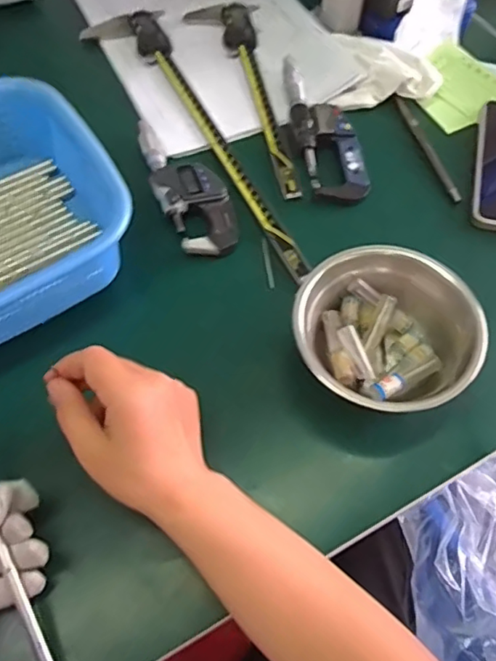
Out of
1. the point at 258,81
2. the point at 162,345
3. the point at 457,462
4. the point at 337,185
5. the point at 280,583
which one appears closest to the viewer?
the point at 280,583

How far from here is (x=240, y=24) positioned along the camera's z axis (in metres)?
0.61

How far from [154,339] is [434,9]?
0.44 m

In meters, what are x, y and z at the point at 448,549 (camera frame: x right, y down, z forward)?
(0.208, 0.228, 0.578)

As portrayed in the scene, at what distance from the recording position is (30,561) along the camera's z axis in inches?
12.95

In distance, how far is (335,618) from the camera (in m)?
0.31

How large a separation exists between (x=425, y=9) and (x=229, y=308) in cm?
38.1

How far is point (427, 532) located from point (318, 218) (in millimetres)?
349

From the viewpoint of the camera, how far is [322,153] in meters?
0.52

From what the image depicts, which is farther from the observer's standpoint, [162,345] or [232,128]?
[232,128]

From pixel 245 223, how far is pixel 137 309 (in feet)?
0.38

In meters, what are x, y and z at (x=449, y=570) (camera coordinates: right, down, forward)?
(0.205, 0.245, 0.567)

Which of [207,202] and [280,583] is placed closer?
[280,583]

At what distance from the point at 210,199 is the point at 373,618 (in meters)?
0.34

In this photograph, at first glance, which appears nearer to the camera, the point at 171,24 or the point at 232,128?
the point at 232,128

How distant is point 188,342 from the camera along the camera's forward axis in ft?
1.48

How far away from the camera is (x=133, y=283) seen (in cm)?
46.0

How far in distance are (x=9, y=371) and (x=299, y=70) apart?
15.48 inches

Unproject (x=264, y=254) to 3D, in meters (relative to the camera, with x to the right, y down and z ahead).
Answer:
(0.014, -0.063, 0.471)

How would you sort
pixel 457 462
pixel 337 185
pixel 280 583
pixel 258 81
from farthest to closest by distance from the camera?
pixel 258 81, pixel 337 185, pixel 457 462, pixel 280 583

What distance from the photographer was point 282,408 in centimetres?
42.7

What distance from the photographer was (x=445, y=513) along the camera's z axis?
0.58m

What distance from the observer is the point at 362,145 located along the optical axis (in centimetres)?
51.9
